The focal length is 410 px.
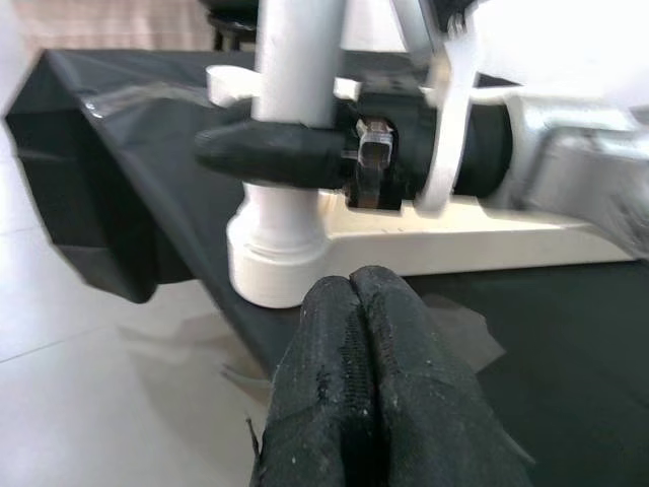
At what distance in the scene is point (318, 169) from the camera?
0.569 ft

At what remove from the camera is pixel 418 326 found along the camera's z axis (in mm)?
69

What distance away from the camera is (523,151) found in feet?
0.561

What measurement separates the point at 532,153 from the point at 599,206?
0.033 m

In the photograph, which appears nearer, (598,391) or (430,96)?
(430,96)

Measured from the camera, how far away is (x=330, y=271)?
253 millimetres

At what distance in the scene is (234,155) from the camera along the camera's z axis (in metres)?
0.173

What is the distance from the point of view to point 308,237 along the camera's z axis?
222 millimetres

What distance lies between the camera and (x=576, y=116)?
0.167 meters

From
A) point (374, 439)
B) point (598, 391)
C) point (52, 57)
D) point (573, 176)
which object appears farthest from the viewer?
point (52, 57)

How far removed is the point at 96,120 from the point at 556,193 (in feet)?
1.461

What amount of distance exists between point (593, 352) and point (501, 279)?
0.240ft

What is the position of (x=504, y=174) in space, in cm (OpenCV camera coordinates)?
(7.5, -3.1, 17.9)

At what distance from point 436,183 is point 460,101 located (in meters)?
0.033

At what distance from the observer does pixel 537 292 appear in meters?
0.298

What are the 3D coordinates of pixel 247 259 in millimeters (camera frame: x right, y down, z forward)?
(-46, 8, 227)

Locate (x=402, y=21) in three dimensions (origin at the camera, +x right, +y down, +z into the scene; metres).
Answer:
(0.028, -0.091, 0.167)

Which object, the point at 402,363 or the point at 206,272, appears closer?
the point at 402,363

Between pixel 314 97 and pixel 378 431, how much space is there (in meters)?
0.145

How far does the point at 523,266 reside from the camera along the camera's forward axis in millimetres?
305

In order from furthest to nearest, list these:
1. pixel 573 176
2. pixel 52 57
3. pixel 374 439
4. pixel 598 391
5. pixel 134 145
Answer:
pixel 52 57 > pixel 134 145 > pixel 598 391 > pixel 573 176 > pixel 374 439

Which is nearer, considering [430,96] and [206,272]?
[430,96]
